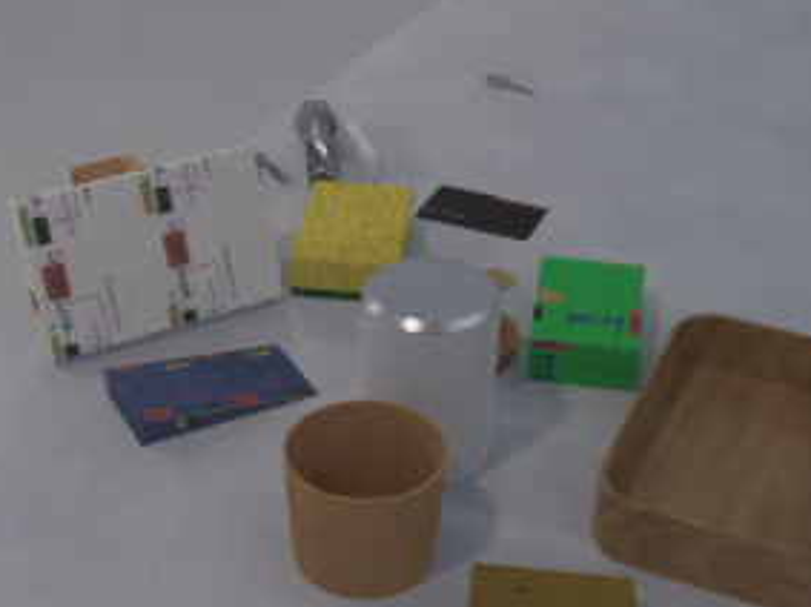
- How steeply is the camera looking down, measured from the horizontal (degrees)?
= 32
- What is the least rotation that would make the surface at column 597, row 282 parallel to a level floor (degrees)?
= 0
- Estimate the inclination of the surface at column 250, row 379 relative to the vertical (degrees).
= 82
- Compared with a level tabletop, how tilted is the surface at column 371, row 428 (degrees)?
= 86
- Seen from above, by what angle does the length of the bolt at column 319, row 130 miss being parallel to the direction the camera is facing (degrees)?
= 6
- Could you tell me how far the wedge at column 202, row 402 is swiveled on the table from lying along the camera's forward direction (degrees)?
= 60
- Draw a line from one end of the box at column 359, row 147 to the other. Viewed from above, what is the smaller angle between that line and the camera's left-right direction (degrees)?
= 71
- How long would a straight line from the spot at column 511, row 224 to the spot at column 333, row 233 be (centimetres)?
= 14.7
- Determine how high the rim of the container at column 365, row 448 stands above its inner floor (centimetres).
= 6.1
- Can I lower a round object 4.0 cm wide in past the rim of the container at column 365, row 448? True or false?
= True.
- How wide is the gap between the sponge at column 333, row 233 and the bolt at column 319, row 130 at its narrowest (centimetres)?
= 2.4
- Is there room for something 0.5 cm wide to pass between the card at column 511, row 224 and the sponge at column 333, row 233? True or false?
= True.
